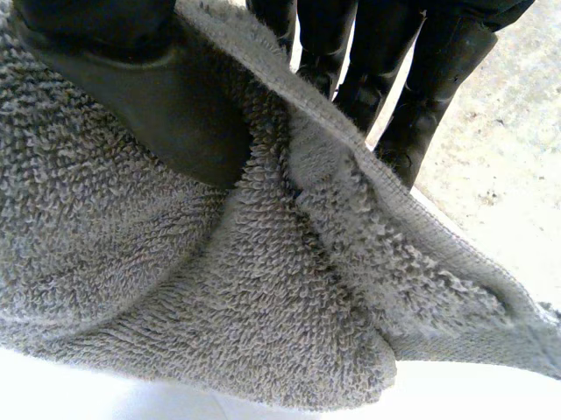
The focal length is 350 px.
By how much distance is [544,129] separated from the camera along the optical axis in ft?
1.66

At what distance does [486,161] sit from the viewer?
55.9cm

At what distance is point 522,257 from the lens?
549 millimetres

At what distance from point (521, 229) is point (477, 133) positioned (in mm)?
169

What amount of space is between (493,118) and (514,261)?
0.23 metres

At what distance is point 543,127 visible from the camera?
1.662ft

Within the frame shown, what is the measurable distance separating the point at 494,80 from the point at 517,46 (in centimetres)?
5.1

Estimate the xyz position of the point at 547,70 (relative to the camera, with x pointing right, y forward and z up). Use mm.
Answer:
(390, 494, 198)

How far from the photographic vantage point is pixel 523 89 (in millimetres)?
514

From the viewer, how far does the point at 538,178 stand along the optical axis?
520mm

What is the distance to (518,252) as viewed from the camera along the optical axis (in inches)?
21.70

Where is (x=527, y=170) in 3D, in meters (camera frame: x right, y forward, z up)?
(0.385, 0.526, 0.057)

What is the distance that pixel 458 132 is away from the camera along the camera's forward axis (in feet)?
1.90

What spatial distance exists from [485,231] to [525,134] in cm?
16.5

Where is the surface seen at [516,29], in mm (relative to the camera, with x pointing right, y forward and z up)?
(355, 507, 264)

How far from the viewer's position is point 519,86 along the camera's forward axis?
516mm
